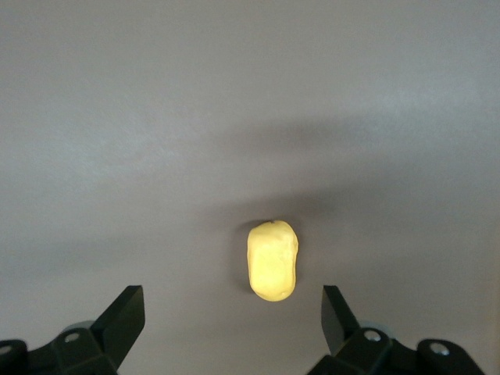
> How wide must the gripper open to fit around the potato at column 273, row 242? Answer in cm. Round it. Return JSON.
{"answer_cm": 5}
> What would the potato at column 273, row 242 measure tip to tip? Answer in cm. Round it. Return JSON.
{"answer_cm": 9}
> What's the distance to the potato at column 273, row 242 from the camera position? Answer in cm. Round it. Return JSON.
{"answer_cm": 30}
